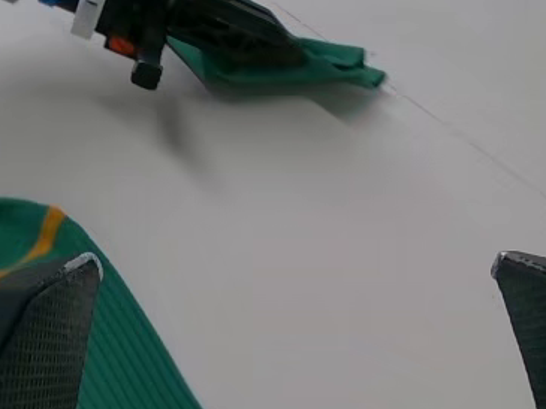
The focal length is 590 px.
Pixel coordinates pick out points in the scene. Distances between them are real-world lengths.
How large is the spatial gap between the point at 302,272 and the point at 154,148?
0.10 m

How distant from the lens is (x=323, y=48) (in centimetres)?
34.7

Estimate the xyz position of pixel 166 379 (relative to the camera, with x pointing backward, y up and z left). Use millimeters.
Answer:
(-191, -58, 35)

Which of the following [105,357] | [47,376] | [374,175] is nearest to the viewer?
[47,376]

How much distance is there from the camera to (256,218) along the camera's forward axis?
0.863ft

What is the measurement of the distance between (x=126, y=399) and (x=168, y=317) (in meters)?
0.04

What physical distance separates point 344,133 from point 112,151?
0.12m

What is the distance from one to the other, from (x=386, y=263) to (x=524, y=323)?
0.16 metres

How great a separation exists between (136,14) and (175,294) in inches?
5.47

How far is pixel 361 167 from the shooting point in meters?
0.30

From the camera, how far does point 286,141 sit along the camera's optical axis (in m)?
0.30

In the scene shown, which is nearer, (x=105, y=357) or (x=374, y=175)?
(x=105, y=357)

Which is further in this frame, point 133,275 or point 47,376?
point 133,275

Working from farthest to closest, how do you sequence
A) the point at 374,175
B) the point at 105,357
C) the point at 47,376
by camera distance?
the point at 374,175 → the point at 105,357 → the point at 47,376

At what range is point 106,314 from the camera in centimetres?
20.7

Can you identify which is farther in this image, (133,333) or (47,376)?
(133,333)

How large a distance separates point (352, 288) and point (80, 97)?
0.17 m

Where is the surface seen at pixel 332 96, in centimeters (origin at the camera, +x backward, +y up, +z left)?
(-33.8, 6.2, -3.4)

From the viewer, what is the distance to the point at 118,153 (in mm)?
279

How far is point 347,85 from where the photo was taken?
1.142ft

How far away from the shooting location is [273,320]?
0.22 meters

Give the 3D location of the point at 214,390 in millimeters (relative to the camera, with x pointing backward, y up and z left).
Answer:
(-202, -65, 21)

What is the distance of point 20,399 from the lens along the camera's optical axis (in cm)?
6.7
